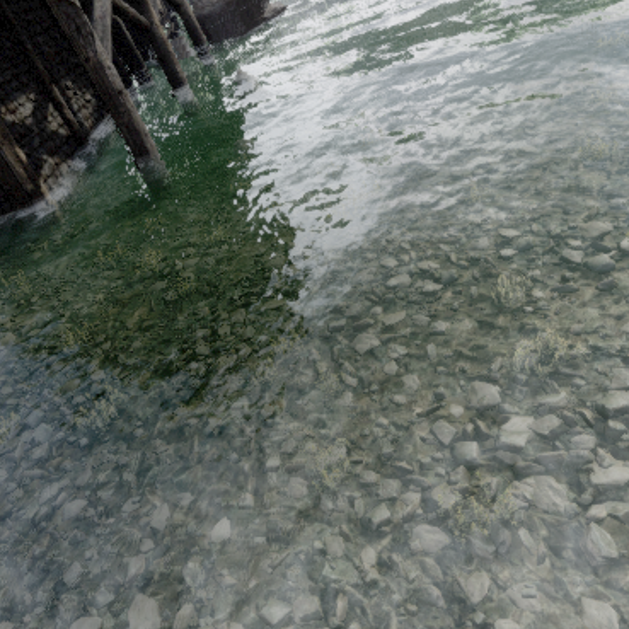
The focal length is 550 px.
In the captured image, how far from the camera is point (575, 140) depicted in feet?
22.0

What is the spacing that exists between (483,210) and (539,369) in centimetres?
252

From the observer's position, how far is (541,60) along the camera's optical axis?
9082 mm

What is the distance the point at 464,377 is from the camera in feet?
14.4

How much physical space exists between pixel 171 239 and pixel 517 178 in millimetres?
4748

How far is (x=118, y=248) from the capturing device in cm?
799

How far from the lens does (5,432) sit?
5295mm

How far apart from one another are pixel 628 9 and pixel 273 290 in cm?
840

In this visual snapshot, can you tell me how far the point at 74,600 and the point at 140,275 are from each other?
438cm

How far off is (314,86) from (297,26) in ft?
25.4

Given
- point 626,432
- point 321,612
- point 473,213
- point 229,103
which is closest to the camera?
point 321,612

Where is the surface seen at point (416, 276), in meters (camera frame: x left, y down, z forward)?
(-1.00, -0.39, 5.54)

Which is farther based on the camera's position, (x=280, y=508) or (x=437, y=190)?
(x=437, y=190)

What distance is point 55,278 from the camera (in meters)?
7.89

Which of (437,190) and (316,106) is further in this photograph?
(316,106)

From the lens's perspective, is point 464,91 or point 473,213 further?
point 464,91

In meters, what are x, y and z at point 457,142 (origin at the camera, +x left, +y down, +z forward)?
(-1.99, -2.44, 7.69)

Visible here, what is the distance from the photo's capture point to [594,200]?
570 centimetres

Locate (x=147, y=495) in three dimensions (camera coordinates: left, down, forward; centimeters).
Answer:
(133, 141, 433)

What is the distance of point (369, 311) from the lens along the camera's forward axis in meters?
5.37

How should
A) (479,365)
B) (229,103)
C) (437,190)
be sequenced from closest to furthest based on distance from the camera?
(479,365) → (437,190) → (229,103)

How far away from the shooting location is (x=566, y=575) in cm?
316

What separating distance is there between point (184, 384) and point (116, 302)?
2232mm
